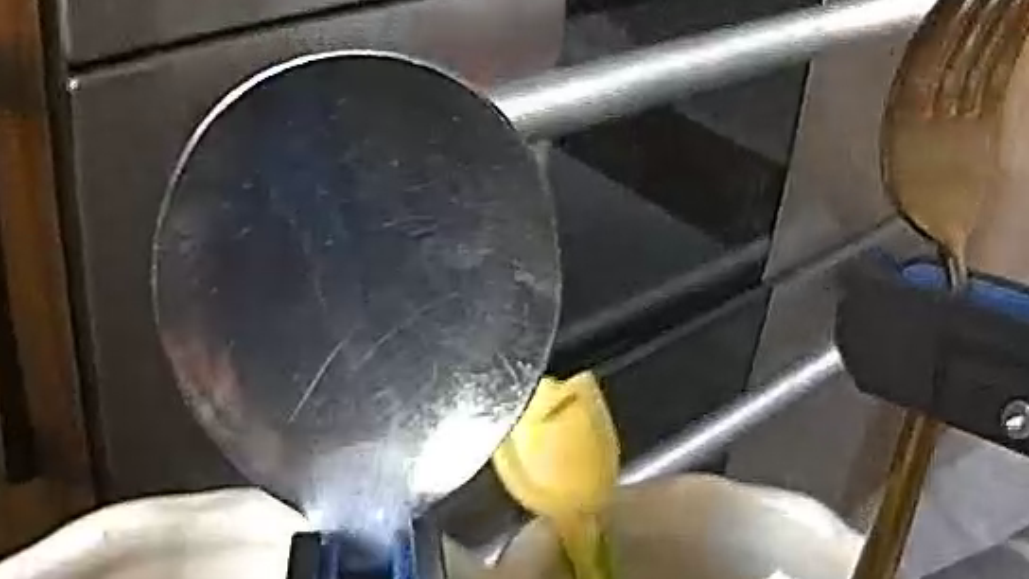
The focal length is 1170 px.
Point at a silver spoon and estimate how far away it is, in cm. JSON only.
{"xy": [354, 248], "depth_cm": 11.3}
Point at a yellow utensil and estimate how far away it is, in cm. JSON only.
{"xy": [564, 453], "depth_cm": 18.9}
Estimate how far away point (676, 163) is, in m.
0.534
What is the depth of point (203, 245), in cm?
11.4
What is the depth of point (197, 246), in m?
0.114
